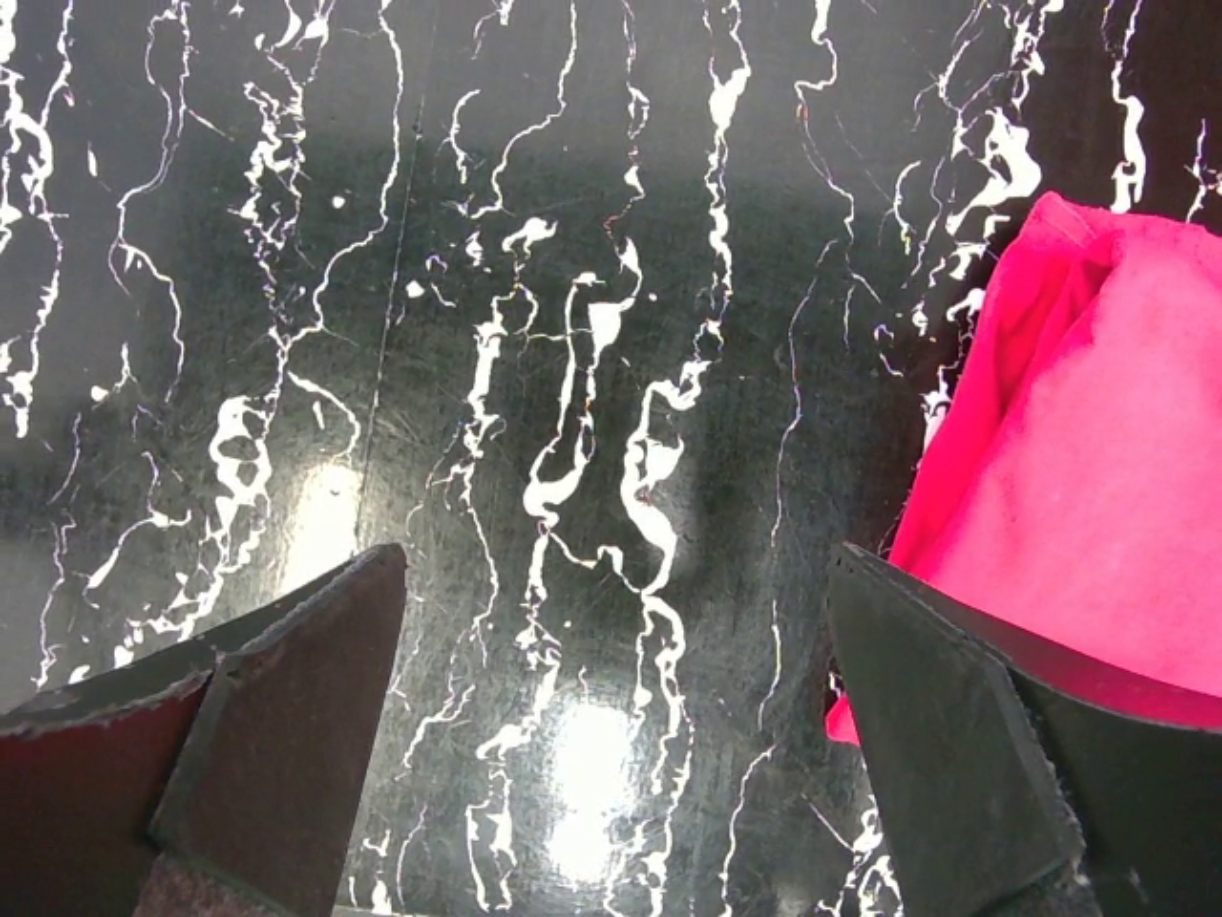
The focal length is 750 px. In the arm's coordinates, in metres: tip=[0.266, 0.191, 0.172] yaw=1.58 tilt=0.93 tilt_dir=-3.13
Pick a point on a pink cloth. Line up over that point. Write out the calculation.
Pink cloth: at (1089, 459)
Where the gripper would land: (614, 536)
Gap right in the image ~ 0.160 m
Gap up in the image ~ 0.028 m
Image right, in the arm's axes = (cos(yaw), sin(yaw)) = (cos(1.58), sin(1.58)) = (-0.009, 1.000)
Image up, in the arm's axes = (-sin(yaw), cos(yaw)) = (-1.000, -0.009)
Move = gap right * image right + gap up * image up = 0.160 * (-0.009, 1.000) + 0.028 * (-1.000, -0.009) = (-0.029, 0.160) m
Target = tip + move = (0.266, 0.191) + (-0.029, 0.160) = (0.237, 0.351) m
Length of the move = sqrt((-0.029)**2 + 0.160**2) = 0.163 m
Lined up before the move (within 0.02 m)? 0.163 >= 0.02, so no
